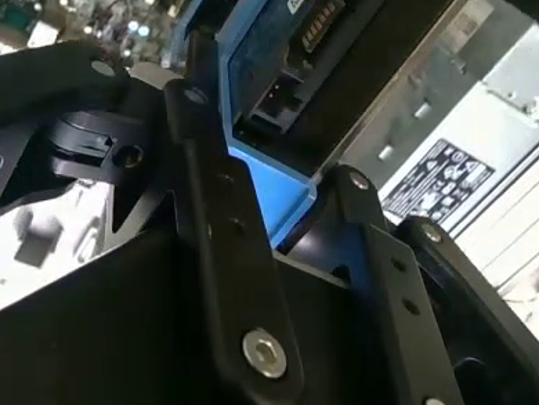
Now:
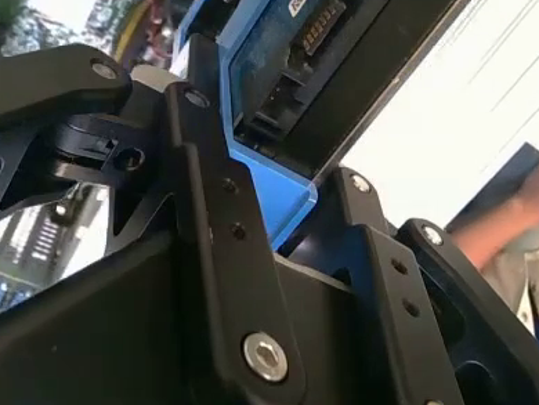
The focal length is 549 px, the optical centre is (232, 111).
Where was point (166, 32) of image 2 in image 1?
out of view
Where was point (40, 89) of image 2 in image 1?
on the gripper
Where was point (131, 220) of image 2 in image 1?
on the gripper
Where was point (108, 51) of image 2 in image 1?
out of view
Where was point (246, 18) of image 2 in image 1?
moved
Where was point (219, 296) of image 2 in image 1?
on the gripper
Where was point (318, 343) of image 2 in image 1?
on the gripper
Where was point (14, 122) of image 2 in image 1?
on the gripper
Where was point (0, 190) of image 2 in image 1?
on the gripper
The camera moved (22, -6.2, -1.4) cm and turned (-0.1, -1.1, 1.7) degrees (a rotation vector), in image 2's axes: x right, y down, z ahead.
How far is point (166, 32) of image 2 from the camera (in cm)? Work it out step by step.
Same point in image 1: out of view, so can't triangulate
Estimated depth: about 36.5 cm
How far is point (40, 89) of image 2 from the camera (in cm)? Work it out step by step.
Same point in image 1: it moves with the camera, so can't triangulate
Estimated depth: about 9.2 cm
